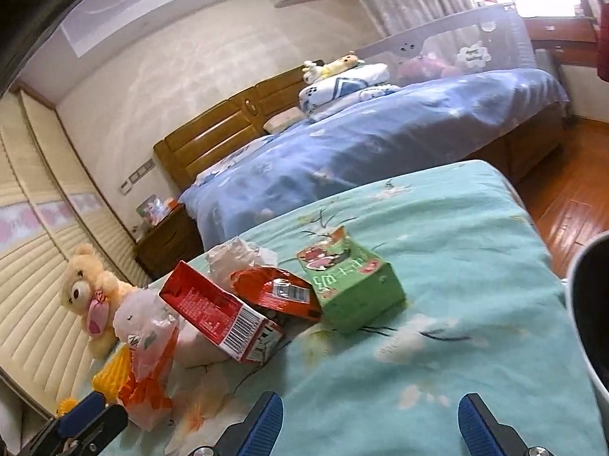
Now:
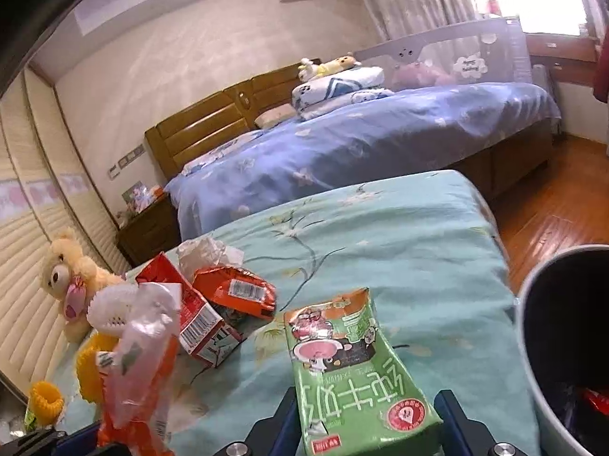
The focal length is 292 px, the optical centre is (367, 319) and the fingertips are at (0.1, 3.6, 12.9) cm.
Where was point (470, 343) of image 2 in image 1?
[529, 331]
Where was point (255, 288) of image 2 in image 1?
[299, 289]
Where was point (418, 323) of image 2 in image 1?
[473, 315]
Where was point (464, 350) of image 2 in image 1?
[524, 338]
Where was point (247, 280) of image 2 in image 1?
[290, 281]
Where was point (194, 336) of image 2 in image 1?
[239, 341]
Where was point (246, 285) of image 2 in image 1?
[288, 286]
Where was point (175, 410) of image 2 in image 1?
[218, 421]
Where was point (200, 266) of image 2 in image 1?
[235, 269]
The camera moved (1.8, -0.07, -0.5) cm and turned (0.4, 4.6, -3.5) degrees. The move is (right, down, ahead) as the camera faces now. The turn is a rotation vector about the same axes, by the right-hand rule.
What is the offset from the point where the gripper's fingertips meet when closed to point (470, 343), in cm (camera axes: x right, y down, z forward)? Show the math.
In image 1: (529, 331)
Lens distortion: too large to triangulate
Estimated depth ≈ 14.6 cm
Right of the camera ≈ 5.4 cm
Down from the camera ≈ 1.3 cm
Offset = (right, down, depth) − fingertips = (5.4, 1.3, 14.6) − (0.1, 3.6, 12.9) = (5.3, -2.3, 1.7) cm
Between the fingers? no
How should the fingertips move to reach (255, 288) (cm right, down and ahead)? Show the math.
In image 1: (299, 289)
Lens distortion: too large to triangulate
Estimated depth ≈ 21.7 cm
Right of the camera ≈ -8.8 cm
Down from the camera ≈ -2.5 cm
Offset = (right, down, depth) − fingertips = (-8.8, -2.5, 21.7) − (0.1, 3.6, 12.9) = (-8.9, -6.1, 8.8) cm
Between the fingers? no
